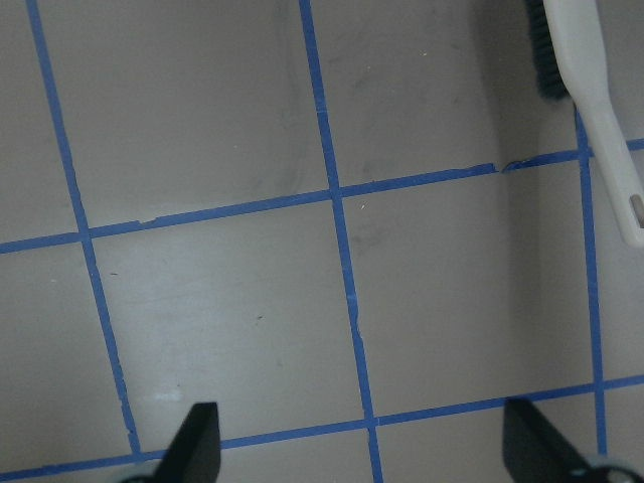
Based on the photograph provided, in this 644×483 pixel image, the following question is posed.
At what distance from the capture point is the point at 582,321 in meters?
0.466

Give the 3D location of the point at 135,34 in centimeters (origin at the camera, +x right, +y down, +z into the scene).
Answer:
(-17.4, -18.4, 41.9)

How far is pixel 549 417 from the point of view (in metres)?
0.484

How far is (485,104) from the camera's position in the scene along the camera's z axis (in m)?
0.432

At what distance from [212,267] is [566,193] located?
0.348 m

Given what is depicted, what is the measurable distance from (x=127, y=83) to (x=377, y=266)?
0.949 feet

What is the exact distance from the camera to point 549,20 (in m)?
0.373

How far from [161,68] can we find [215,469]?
38.0 centimetres

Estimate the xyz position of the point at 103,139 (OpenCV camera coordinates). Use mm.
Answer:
(-210, -92, 433)

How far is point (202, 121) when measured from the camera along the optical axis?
432 millimetres

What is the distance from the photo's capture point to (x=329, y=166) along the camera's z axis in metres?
0.440

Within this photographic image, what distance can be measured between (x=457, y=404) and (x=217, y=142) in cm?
35.5

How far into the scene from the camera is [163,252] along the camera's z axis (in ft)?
1.479

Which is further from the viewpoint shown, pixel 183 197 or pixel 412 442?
pixel 412 442

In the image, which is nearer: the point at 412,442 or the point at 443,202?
the point at 443,202

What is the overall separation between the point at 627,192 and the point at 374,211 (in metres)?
0.208

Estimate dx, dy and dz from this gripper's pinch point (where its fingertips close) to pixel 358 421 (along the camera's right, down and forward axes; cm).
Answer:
(2.1, 12.9, 32.2)

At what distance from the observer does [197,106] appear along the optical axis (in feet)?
1.409

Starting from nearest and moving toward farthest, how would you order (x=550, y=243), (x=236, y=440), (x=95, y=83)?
(x=95, y=83)
(x=550, y=243)
(x=236, y=440)

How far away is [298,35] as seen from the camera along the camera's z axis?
421 mm

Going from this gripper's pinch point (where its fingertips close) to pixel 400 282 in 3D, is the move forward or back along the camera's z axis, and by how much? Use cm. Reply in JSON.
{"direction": "forward", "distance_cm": 29.8}

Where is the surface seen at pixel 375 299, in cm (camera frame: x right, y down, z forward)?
(4.7, 6.1, 46.1)

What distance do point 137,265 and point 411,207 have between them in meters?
0.271

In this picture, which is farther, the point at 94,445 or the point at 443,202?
the point at 94,445

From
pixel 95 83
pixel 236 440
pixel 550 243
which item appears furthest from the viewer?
pixel 236 440

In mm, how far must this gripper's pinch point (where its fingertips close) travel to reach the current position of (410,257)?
305

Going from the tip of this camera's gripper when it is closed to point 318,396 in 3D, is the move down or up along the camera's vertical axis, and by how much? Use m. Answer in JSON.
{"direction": "down", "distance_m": 0.103}
